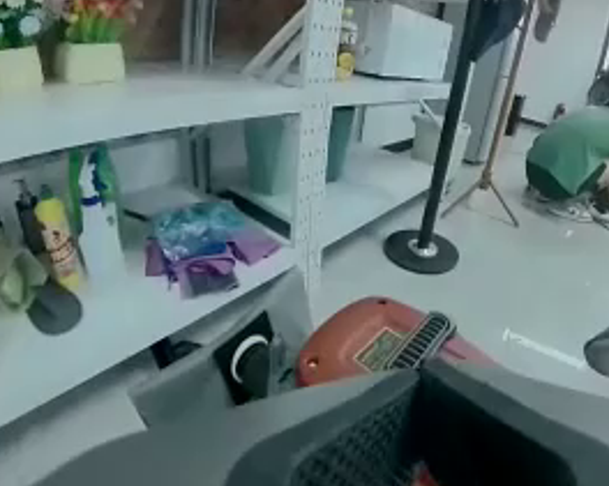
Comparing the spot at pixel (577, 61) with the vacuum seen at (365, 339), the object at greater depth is the spot at pixel (577, 61).
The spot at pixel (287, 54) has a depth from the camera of 81.8 centimetres.
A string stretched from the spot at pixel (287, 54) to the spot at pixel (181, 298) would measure 62.7 centimetres.
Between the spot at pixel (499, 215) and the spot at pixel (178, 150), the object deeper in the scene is the spot at pixel (499, 215).
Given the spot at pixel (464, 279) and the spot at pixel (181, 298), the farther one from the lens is the spot at pixel (464, 279).
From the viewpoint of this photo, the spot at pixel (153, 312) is 75.7 centimetres away.
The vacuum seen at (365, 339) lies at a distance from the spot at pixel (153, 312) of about 54.3 centimetres.
